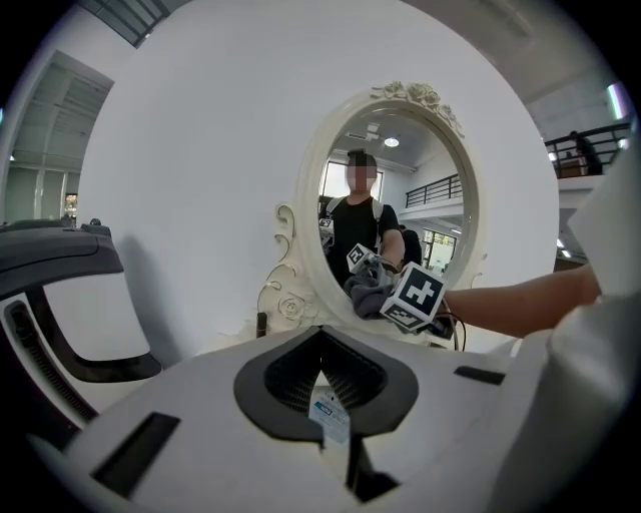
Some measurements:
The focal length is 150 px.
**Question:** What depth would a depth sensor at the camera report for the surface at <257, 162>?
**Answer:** 28.6cm

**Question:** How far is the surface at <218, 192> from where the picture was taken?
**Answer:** 29.5cm

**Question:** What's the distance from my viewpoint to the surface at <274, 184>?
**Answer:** 29.5cm

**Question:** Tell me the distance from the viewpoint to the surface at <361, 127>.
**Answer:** 30.3cm

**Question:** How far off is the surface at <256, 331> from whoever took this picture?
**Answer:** 31.7cm

